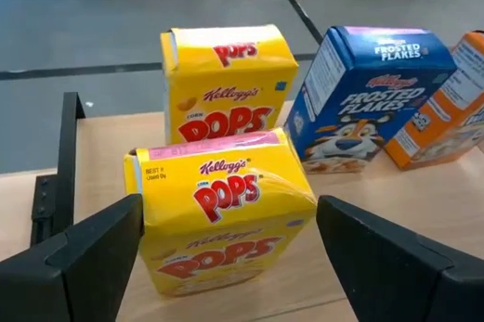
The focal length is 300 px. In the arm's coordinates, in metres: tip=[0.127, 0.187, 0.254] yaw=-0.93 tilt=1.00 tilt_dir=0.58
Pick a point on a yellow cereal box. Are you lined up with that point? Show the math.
Yellow cereal box: pixel (224, 186)
Where the gripper would land if it went straight down: (231, 216)
Error right in the image ≈ -0.003 m
Error up in the image ≈ 0.009 m
Image right, in the arm's axes = (cos(yaw), sin(yaw)) = (cos(-0.93), sin(-0.93)) = (0.598, -0.802)
Image up, in the arm's axes = (-sin(yaw), cos(yaw)) = (0.802, 0.598)
Move = error right * image right + error up * image up = -0.003 * (0.598, -0.802) + 0.009 * (0.802, 0.598) = (0.005, 0.008) m
Goal = tip + move = (0.127, 0.187) + (0.005, 0.008) = (0.132, 0.195) m
Distance to move = sqrt(0.005^2 + 0.008^2) = 0.009 m
Lined up (within 0.02 m)? 0.009 < 0.02, so yes
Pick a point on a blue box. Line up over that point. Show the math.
Blue box: pixel (381, 67)
Where the gripper would land if it went straight down: (231, 216)
Error right in the image ≈ 0.094 m
Error up in the image ≈ 0.098 m
Image right, in the arm's axes = (cos(yaw), sin(yaw)) = (cos(-0.93), sin(-0.93)) = (0.598, -0.802)
Image up, in the arm's axes = (-sin(yaw), cos(yaw)) = (0.802, 0.598)
Move = error right * image right + error up * image up = 0.094 * (0.598, -0.802) + 0.098 * (0.802, 0.598) = (0.135, -0.017) m
Goal = tip + move = (0.127, 0.187) + (0.135, -0.017) = (0.262, 0.170) m
Distance to move = sqrt(0.135^2 + (-0.017)^2) = 0.136 m
Already lined up (within 0.02 m)? 0.136 >= 0.02, so no
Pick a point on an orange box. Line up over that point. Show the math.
Orange box: pixel (457, 119)
Where the gripper would land if it went straight down: (231, 216)
Error right in the image ≈ 0.186 m
Error up in the image ≈ 0.107 m
Image right, in the arm's axes = (cos(yaw), sin(yaw)) = (cos(-0.93), sin(-0.93)) = (0.598, -0.802)
Image up, in the arm's axes = (-sin(yaw), cos(yaw)) = (0.802, 0.598)
Move = error right * image right + error up * image up = 0.186 * (0.598, -0.802) + 0.107 * (0.802, 0.598) = (0.197, -0.085) m
Goal = tip + move = (0.127, 0.187) + (0.197, -0.085) = (0.324, 0.102) m
Distance to move = sqrt(0.197^2 + (-0.085)^2) = 0.215 m
Already lined up (within 0.02 m)? 0.215 >= 0.02, so no
